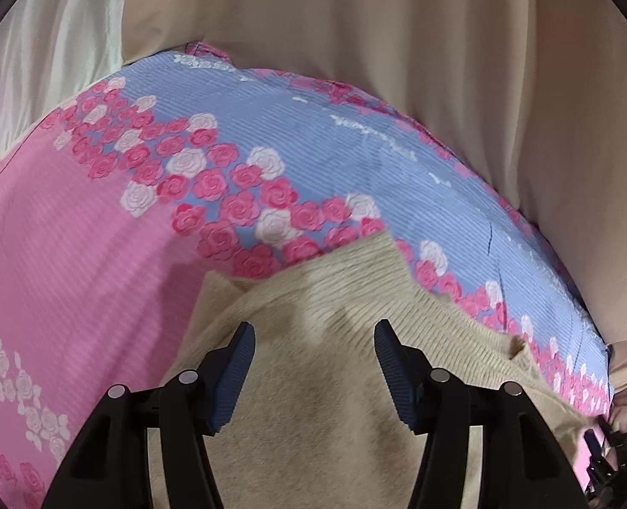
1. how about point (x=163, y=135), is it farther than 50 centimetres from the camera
nope
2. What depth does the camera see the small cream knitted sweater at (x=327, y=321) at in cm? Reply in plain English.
In camera coordinates, the small cream knitted sweater at (x=327, y=321) has a depth of 15.5 centimetres.
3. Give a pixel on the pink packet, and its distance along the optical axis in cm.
The camera can't see the pink packet from here.
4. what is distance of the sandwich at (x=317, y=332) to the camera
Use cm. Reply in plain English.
I don't see any sandwich in this image.
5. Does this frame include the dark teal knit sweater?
nope
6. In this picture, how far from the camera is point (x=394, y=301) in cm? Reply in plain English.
Along the camera's viewing axis, point (x=394, y=301) is 17.9 centimetres out.
